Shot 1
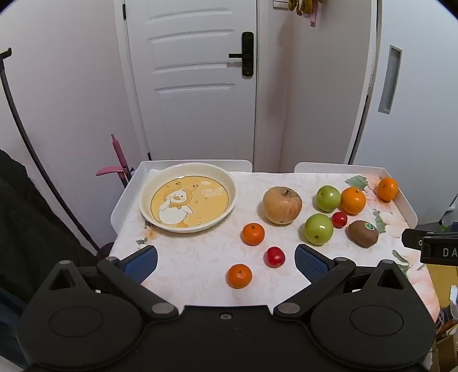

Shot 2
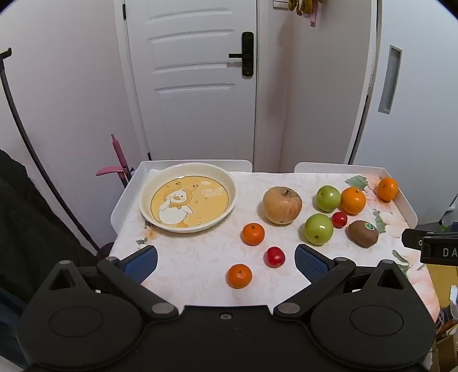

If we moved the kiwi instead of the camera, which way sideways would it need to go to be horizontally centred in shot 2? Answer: Left
